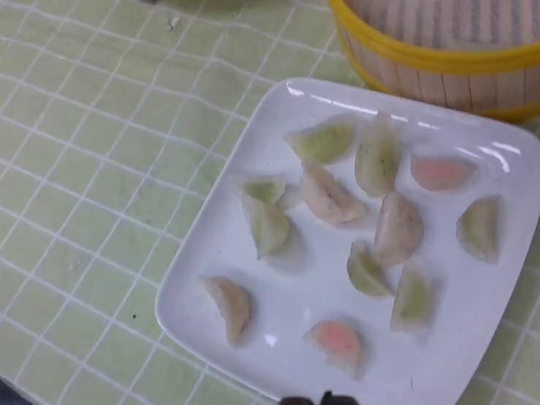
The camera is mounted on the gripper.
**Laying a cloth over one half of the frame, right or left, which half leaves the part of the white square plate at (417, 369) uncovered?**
left

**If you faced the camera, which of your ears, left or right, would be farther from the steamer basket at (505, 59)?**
right

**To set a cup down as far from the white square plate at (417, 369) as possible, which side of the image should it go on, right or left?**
left

